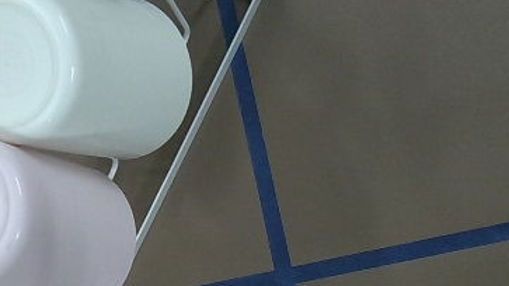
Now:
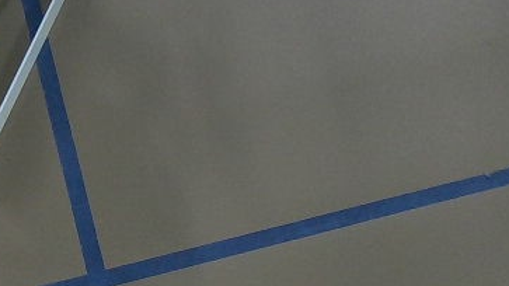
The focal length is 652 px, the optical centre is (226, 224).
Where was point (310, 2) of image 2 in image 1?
[507, 2]
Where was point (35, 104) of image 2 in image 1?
[229, 105]
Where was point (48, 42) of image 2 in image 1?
[242, 46]
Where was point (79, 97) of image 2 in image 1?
[271, 99]
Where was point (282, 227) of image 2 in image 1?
[471, 232]
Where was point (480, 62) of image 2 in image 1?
out of view
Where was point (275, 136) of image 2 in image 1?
[466, 139]
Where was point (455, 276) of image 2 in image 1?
out of view
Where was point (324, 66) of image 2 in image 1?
out of view
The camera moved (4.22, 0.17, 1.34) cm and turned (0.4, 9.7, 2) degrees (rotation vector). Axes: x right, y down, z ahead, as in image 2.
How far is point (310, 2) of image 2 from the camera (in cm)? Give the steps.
In image 1: (507, 2)
Lens distortion: small
Without the rotation = (507, 2) rotated by (-0.4, -9.7, -2) degrees = (376, 12)
Parallax in x = 376 - 310 = 66 px
Pixels from centre = 376 - 226 = 150 px
Depth = (focal length * move right - pixels from centre * move ahead) / parallax = (652 * 4.22 - 150 * 1.34) / 66 = (2751.44 - 201) / 66 = 2550.44 / 66 = 38.6 cm
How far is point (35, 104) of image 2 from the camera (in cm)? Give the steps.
In image 1: (229, 105)
Lens distortion: small
Without the rotation = (229, 105) rotated by (-0.4, -9.7, -2) degrees = (114, 110)
Parallax in x = 114 - 35 = 79 px
Pixels from centre = 114 - 226 = -112 px
Depth = (focal length * move right - pixels from centre * move ahead) / parallax = (652 * 4.22 - (-112) * 1.34) / 79 = (2751.44 - (-150.08)) / 79 = 2901.52 / 79 = 36.7 cm
